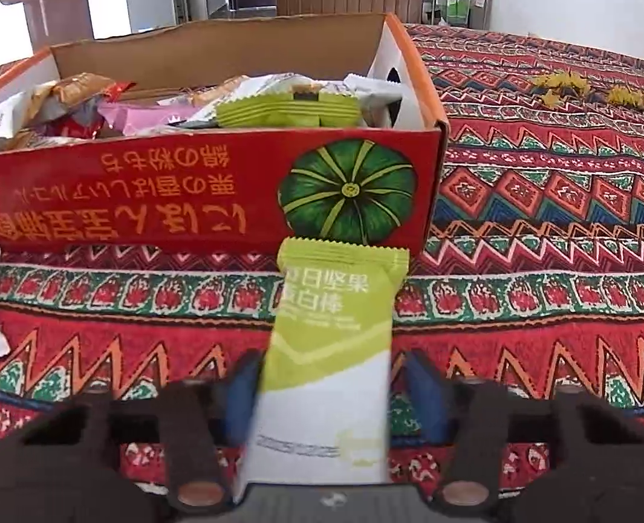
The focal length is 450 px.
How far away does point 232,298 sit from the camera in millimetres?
197

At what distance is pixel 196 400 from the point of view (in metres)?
0.09

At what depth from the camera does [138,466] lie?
13.6 centimetres

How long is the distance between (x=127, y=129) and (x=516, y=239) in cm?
22.2

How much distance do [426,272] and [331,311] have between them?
0.08 m

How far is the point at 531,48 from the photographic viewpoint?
524 mm

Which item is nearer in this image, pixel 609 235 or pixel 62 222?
pixel 62 222

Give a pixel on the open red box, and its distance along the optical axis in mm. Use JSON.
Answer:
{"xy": [189, 194], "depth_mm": 188}

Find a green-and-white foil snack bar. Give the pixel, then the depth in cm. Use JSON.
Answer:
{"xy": [327, 357], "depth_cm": 13.2}

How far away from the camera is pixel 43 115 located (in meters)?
0.25

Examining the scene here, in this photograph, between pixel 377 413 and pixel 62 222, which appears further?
pixel 62 222

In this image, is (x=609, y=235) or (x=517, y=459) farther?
(x=609, y=235)

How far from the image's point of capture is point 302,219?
0.646 feet

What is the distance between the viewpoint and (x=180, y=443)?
0.229ft

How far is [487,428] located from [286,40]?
0.35 meters

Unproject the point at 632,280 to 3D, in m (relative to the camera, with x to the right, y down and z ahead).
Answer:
(0.163, 0.011, 0.196)

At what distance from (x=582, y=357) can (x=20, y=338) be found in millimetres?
254

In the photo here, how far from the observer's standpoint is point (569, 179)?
26.5 centimetres

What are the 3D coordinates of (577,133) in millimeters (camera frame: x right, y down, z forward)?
(212, -107, 321)
